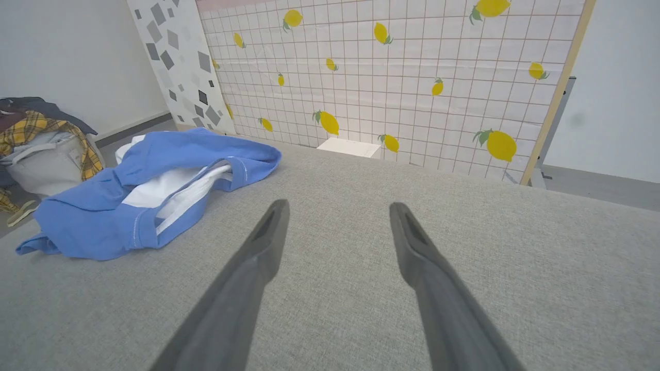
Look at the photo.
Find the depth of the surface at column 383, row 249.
24.6 cm.
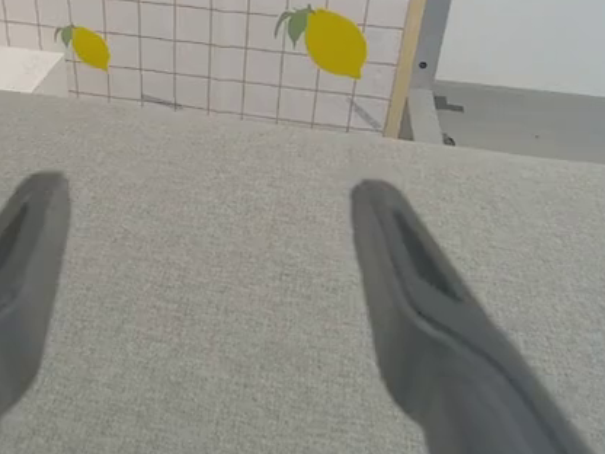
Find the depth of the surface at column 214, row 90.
91.4 cm.
